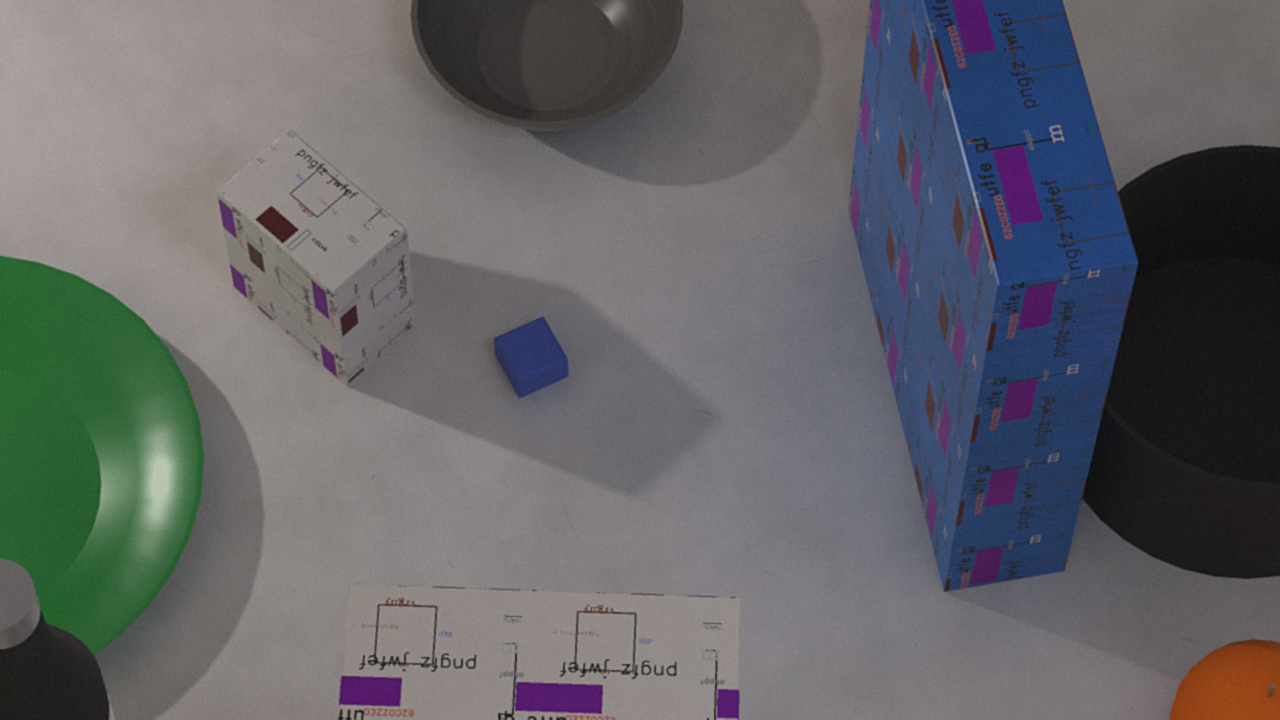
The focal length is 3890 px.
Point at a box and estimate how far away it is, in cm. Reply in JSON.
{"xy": [318, 256], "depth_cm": 170.1}
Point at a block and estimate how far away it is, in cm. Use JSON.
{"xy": [531, 357], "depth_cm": 175.5}
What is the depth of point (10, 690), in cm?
150.6
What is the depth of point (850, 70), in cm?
185.1
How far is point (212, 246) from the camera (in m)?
1.804
